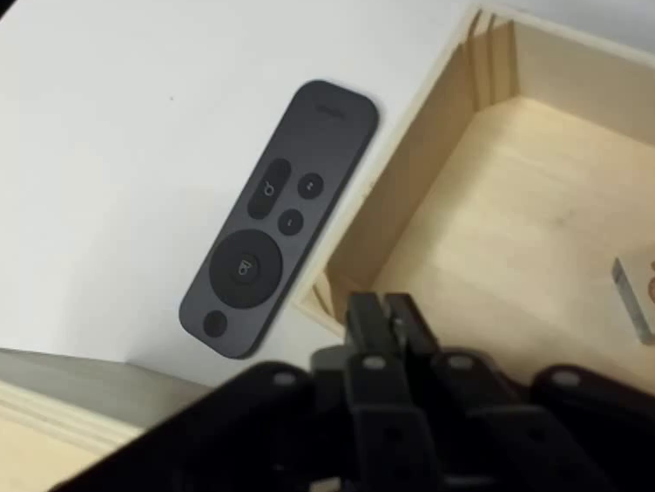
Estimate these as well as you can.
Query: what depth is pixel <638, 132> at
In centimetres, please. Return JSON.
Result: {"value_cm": 26.3}
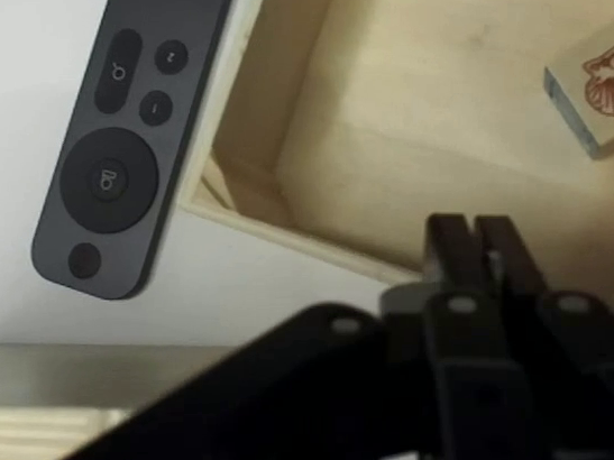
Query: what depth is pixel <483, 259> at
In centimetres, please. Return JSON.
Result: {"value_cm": 14.7}
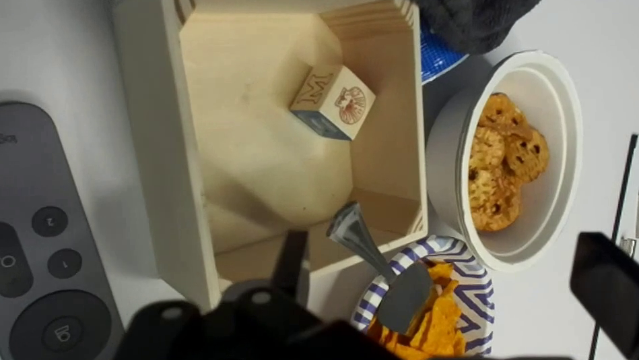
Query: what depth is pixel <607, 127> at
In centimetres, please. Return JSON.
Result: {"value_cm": 52.9}
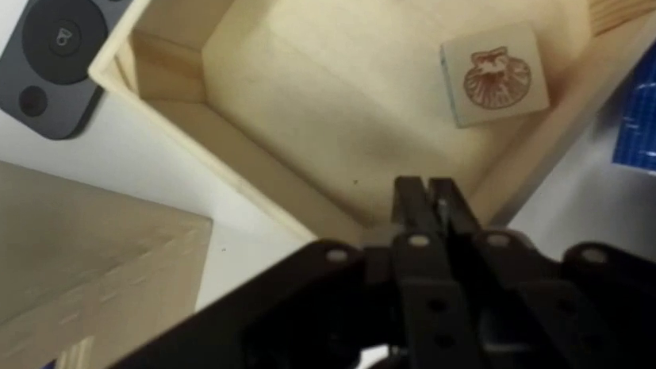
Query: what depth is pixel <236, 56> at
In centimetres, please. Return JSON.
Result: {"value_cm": 23.4}
